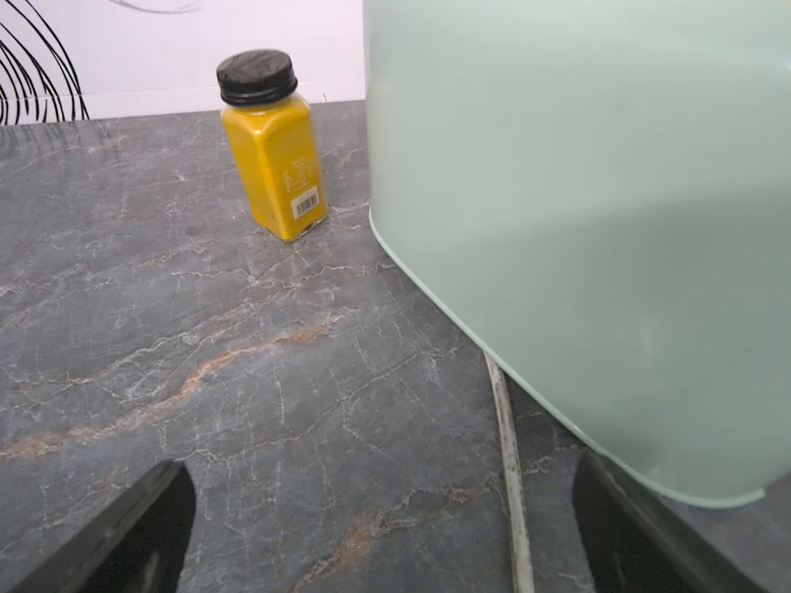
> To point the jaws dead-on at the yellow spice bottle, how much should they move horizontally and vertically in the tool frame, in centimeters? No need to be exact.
7 centimetres left / 2 centimetres up
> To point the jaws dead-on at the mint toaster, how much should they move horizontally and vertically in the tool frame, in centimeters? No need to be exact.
7 centimetres right / 5 centimetres up
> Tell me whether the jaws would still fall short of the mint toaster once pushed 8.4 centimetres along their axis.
no
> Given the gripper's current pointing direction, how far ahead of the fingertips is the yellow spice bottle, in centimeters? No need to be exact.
17 centimetres
